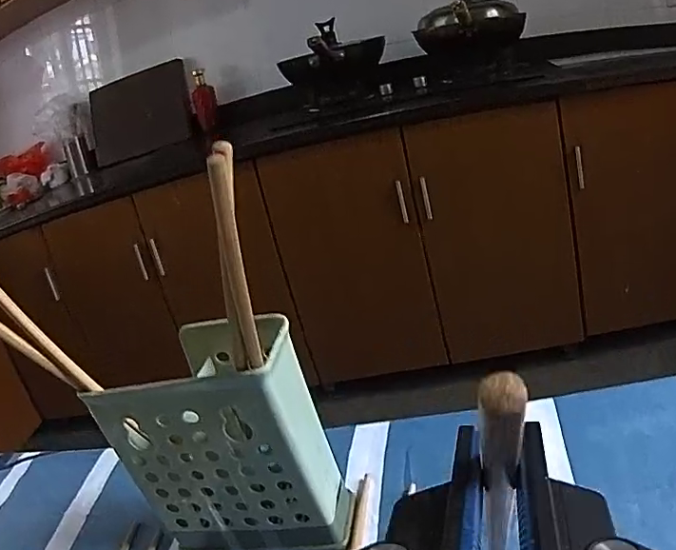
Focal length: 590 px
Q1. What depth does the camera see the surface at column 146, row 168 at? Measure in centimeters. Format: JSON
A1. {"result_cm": 168.2}

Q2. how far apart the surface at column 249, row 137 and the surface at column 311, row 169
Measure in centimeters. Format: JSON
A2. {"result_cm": 24.0}

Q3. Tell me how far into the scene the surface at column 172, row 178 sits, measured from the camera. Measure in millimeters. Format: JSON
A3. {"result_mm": 1531}

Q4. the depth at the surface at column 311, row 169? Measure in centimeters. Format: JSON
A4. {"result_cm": 146.0}

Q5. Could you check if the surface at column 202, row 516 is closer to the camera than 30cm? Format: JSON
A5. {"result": false}

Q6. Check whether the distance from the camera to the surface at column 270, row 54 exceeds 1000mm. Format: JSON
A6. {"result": true}

